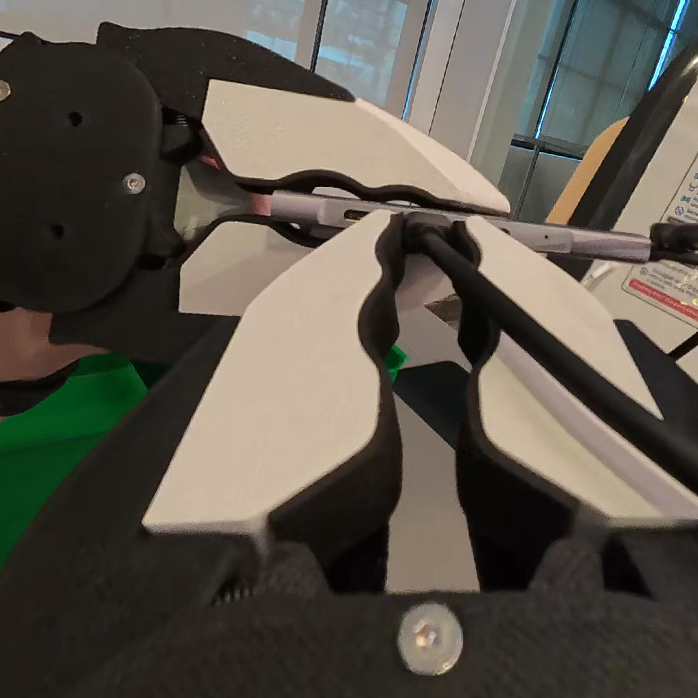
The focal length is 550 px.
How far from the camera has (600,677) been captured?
50 millimetres

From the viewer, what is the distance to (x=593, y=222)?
1.423ft

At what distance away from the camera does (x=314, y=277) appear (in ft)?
0.349

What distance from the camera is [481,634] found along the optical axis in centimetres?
5.5

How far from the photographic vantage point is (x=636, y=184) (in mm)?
411

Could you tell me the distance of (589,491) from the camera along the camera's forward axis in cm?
6.7

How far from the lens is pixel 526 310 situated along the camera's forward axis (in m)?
0.094

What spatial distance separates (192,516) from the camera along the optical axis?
0.073 meters

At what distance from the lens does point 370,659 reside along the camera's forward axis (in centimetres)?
5.5
